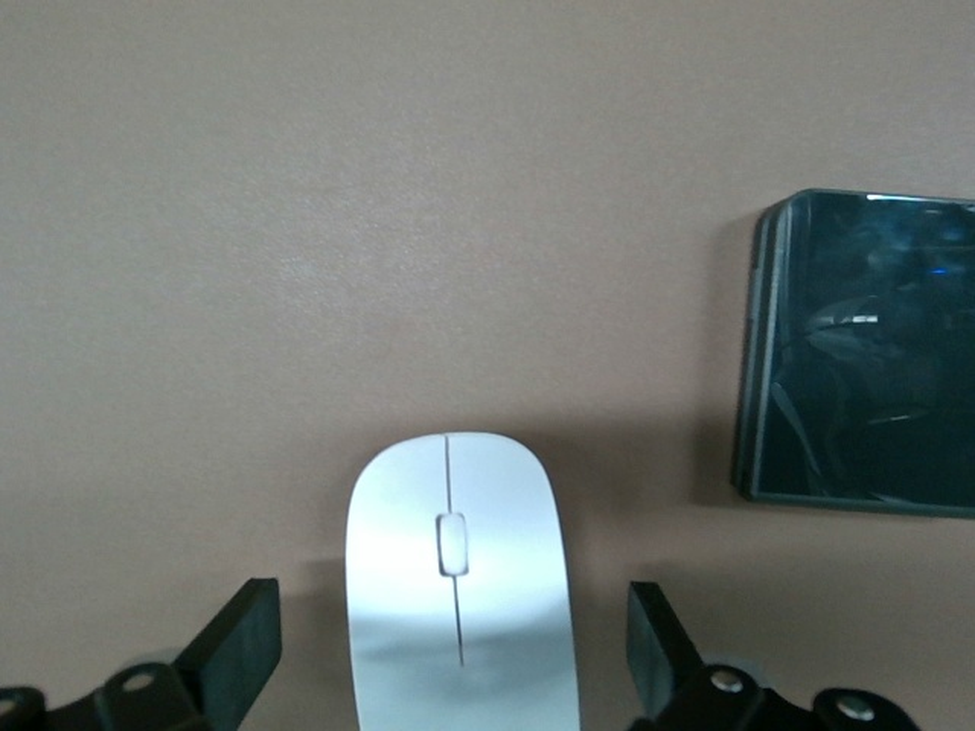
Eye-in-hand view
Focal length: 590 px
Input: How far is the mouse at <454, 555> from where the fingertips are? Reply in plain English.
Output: It's 0.026 m.
